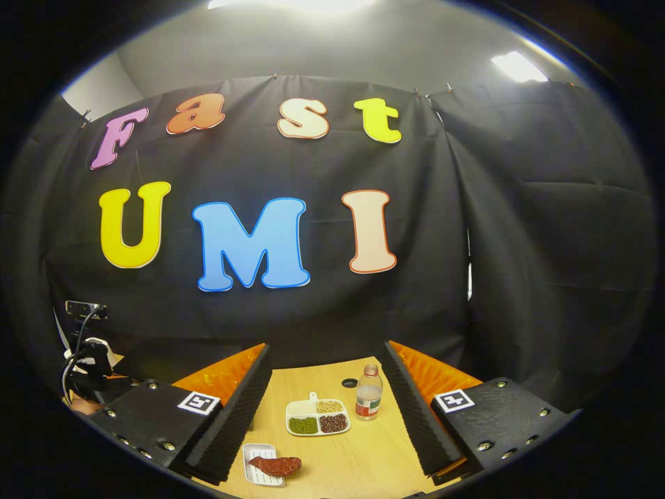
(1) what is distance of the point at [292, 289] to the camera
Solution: about 0.629m
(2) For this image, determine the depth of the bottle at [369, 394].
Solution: about 0.359m
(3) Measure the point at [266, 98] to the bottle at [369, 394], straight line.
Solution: about 1.052m
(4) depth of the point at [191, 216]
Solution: about 0.556m
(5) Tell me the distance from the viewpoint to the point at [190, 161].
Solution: about 0.549m
